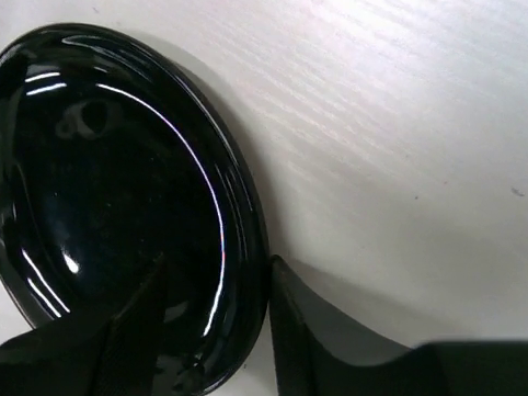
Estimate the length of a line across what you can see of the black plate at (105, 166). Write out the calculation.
Physical span ≈ 14.8 cm
Edges: (29, 33), (208, 391)
Span in pixels = √((208 − 29)² + (391 − 33)²) = 400 px
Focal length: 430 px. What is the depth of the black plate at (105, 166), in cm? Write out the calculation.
Depth = focal length × physical span ÷ span in pixels = 430 × 14.8 ÷ 400 = 15.9 cm
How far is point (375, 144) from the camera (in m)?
0.123
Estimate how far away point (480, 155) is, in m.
0.111
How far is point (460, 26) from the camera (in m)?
0.104
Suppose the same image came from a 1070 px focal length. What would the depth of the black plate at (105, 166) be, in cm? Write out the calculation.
Depth = focal length × physical span ÷ span in pixels = 1070 × 14.8 ÷ 400 = 39.6 cm
